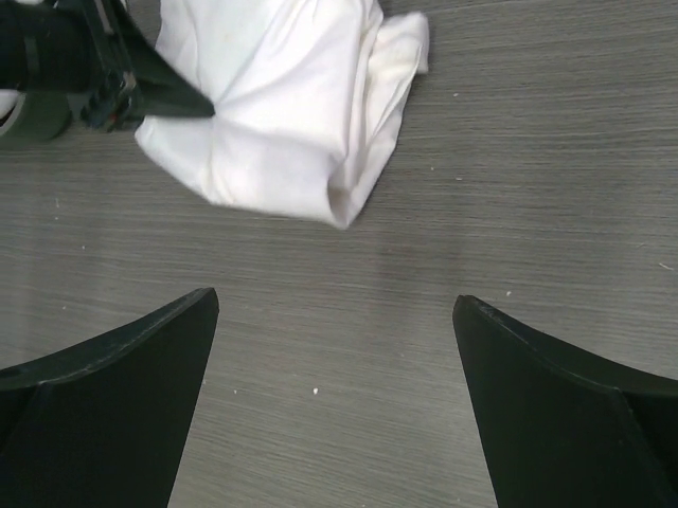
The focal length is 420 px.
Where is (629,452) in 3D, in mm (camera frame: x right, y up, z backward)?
(42, -29, -60)

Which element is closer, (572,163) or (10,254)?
(572,163)

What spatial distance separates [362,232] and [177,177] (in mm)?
174

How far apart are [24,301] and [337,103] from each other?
0.438 metres

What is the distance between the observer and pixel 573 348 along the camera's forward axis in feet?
0.307

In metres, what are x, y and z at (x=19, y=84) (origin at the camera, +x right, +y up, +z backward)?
(-0.211, 0.111, -0.270)

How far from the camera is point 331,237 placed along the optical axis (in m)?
0.344

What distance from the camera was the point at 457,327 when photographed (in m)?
0.148

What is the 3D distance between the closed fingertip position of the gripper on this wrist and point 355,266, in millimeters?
187

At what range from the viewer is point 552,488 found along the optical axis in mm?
82

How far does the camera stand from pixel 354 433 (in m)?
0.332

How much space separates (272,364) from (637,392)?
0.326 m

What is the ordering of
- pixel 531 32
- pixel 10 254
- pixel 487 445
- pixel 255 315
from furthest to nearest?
pixel 10 254 → pixel 255 315 → pixel 531 32 → pixel 487 445

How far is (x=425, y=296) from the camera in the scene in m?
0.315

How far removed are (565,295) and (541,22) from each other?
0.193 metres

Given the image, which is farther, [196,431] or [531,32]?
[196,431]

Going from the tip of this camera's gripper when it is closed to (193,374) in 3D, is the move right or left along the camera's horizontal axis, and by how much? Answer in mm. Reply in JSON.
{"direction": "left", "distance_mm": 43}

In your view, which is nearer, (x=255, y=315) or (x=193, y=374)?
(x=193, y=374)

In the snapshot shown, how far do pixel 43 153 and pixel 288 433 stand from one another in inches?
16.62

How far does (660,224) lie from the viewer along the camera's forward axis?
0.859 ft

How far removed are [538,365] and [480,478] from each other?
0.260m

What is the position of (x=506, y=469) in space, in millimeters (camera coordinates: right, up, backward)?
(42, -54, -103)

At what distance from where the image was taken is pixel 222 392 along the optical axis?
379 mm

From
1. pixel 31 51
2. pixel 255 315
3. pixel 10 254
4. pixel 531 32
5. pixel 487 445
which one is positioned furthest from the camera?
pixel 10 254

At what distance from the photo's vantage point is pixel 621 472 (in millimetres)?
64

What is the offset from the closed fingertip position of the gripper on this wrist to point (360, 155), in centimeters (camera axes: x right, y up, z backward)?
(1.8, 9.3, -16.8)

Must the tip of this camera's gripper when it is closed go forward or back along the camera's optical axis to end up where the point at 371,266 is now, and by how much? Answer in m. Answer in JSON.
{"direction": "forward", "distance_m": 0.182}
